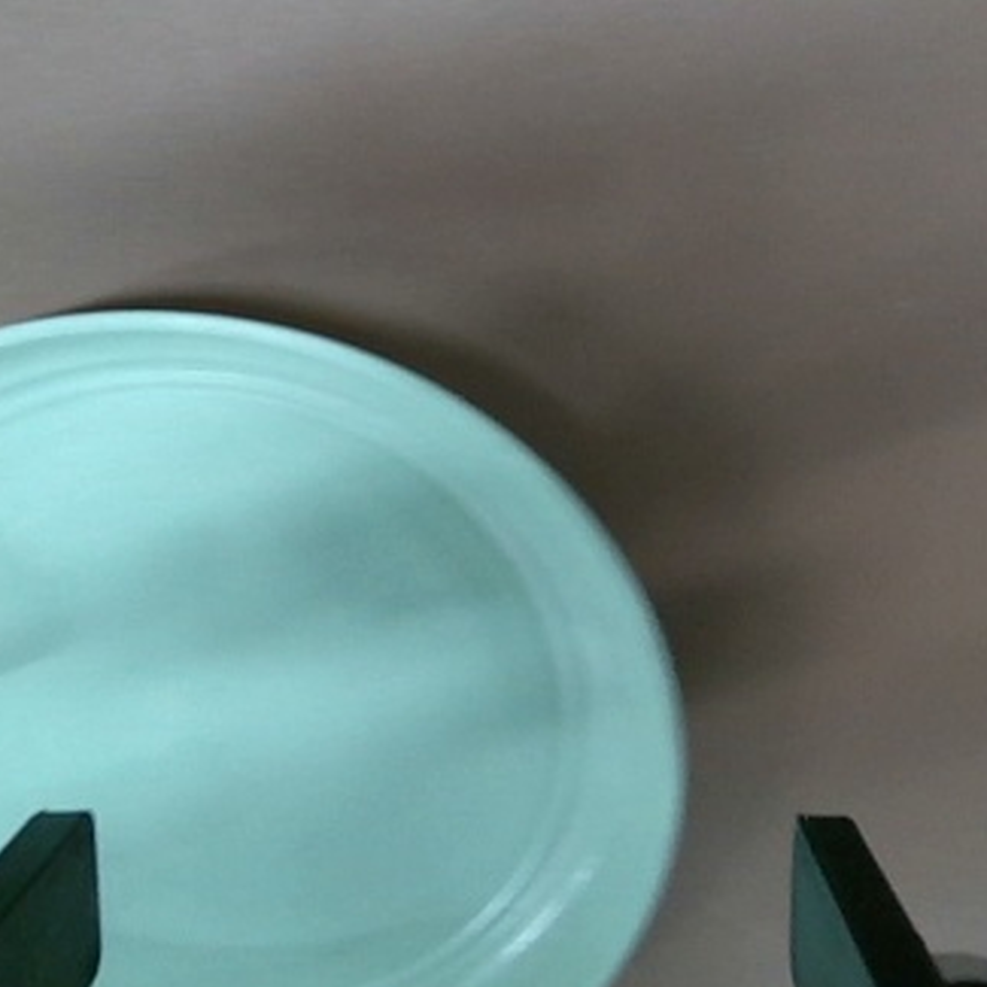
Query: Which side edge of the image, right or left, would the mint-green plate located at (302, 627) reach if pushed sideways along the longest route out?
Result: right
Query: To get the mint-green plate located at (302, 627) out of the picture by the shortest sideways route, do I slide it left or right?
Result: left
